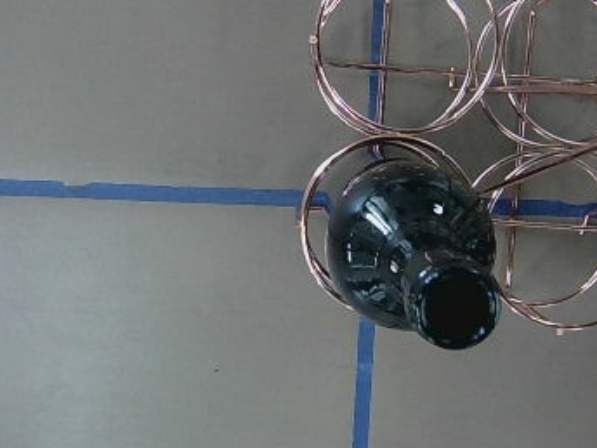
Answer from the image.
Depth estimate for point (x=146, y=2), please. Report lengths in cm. 48.7
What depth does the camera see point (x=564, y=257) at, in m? 0.495
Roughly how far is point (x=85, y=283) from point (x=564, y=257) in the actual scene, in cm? 29.6
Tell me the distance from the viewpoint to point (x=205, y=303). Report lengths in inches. 19.7
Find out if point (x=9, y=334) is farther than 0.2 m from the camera Yep.
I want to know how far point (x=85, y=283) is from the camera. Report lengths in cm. 50.0
